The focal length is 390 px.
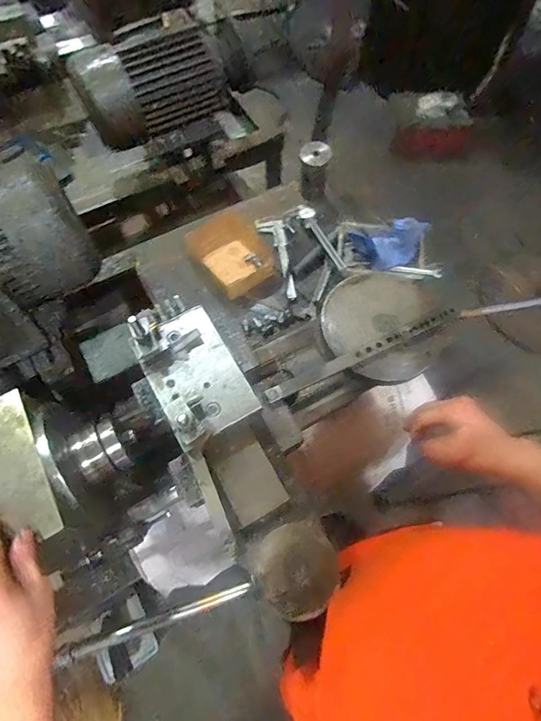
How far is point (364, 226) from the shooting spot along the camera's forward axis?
0.81m

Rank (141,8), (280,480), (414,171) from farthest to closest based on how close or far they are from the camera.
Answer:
(414,171) → (141,8) → (280,480)

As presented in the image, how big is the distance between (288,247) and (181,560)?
632 millimetres

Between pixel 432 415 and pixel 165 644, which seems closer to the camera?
pixel 432 415

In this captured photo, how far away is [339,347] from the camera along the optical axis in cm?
60.0

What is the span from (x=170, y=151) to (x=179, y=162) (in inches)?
1.28

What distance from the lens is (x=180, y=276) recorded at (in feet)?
2.79

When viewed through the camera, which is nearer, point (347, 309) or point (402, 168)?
point (347, 309)

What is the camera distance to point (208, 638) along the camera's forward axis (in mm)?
1250

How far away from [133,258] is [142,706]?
1.23 m

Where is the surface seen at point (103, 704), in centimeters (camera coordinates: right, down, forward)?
(-45.7, 94.4, 107.5)

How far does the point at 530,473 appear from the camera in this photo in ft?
1.33

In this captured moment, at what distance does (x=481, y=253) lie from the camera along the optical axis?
6.146ft

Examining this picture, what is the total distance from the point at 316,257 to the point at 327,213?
0.14 meters

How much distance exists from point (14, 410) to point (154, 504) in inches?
8.94

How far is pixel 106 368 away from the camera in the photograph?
43.26 inches

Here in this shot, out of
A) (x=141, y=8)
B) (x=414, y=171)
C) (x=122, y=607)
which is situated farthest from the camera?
(x=414, y=171)

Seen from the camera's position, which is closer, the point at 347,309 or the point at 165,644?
the point at 347,309

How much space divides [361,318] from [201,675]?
1227 millimetres

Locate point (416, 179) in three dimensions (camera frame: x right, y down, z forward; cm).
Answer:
(77.1, -95.2, 206.6)

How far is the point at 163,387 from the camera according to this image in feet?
1.69

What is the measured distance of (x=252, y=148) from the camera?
1.05 m

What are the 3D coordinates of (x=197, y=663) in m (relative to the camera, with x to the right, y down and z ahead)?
(-0.225, 0.930, 1.205)
